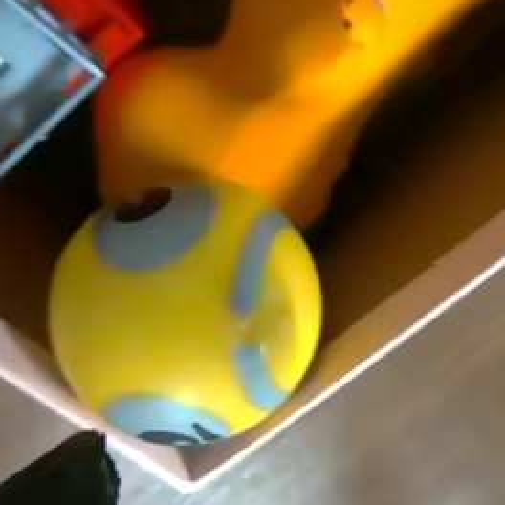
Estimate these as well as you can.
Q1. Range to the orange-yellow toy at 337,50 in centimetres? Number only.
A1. 13.6

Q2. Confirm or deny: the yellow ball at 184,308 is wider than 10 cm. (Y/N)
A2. N

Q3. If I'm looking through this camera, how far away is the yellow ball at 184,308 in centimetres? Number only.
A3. 11.8

